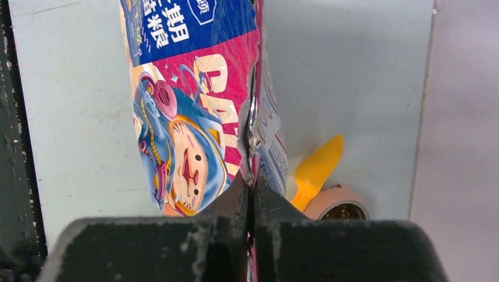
Does the TCP fall short of the smooth yellow plastic scoop after 9 in along its heading? Answer yes or no.
no

So is the smooth yellow plastic scoop left of the fingers, or right of them?
right

